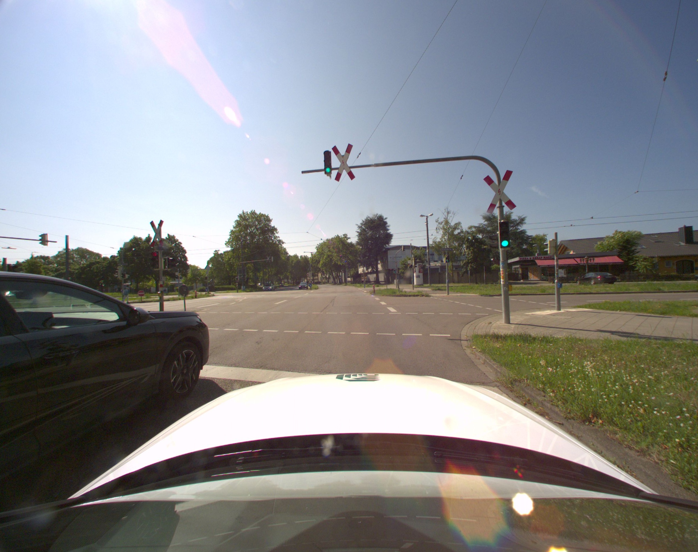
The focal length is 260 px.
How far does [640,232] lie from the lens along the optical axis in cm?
3626

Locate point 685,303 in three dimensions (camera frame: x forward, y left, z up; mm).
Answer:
(10672, -13558, -1153)

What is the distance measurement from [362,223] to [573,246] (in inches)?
1716

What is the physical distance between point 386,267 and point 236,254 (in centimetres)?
3628

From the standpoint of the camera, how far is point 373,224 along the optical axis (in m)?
65.5

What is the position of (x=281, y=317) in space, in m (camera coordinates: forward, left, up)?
(10.57, 2.93, -1.73)

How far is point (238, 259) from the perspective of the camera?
192 feet

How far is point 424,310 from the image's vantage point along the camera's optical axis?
1171 cm

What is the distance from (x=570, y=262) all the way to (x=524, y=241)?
2780cm

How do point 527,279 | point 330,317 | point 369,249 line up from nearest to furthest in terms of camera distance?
point 330,317 → point 527,279 → point 369,249

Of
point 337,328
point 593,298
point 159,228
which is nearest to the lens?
point 337,328

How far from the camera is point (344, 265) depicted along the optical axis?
238ft

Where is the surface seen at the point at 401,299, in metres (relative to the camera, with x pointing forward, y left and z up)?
(16.98, -3.08, -1.62)

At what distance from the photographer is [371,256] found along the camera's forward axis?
65.5 meters

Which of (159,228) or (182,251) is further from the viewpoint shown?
(182,251)

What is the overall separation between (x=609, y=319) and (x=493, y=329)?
4291 millimetres

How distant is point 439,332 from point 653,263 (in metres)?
43.6

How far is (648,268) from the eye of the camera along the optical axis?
38651 mm

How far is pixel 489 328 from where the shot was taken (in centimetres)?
736

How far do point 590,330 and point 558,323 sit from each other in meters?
1.01

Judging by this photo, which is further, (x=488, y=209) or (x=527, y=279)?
(x=527, y=279)

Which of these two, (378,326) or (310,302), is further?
(310,302)

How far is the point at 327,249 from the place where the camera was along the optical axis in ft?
247
